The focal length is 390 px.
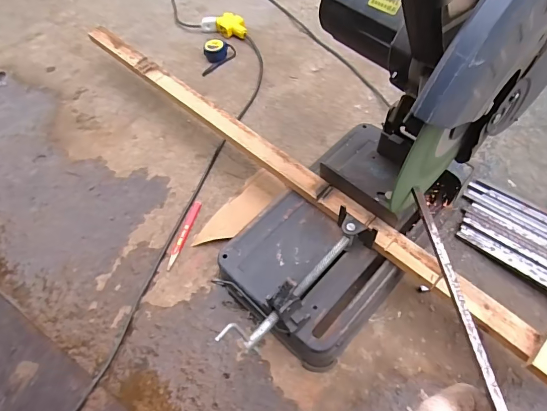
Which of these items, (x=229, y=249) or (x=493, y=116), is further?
(x=229, y=249)

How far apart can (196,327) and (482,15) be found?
1.986 ft

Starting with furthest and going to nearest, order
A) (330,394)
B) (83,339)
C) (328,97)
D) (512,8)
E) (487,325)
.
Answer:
(328,97) > (83,339) > (330,394) > (487,325) > (512,8)

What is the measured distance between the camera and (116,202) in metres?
0.84

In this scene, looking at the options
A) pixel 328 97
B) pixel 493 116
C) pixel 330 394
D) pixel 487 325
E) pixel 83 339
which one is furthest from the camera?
pixel 328 97

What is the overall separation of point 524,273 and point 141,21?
3.854 feet

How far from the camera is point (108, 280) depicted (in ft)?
2.44

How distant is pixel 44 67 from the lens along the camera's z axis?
106.6cm

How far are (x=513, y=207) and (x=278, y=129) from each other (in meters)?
0.53

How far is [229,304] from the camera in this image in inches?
27.60

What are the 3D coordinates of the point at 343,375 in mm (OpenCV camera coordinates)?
(116, 277, 625)

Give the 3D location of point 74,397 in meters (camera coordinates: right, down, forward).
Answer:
(-0.306, 0.296, 0.623)

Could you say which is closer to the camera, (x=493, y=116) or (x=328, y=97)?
(x=493, y=116)

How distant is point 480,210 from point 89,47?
1.08m

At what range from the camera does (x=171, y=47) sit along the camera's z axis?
110.3cm

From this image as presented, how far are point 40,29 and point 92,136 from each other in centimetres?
47.2

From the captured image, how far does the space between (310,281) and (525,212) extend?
0.47 m

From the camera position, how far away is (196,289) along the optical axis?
0.72m

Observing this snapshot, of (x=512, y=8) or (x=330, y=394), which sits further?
(x=330, y=394)

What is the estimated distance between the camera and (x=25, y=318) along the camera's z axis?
2.319 feet

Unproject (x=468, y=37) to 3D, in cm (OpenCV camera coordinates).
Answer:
(15.2, -13.1, 29.1)

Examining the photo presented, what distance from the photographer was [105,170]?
878mm

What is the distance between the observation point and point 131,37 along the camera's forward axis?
1.13m
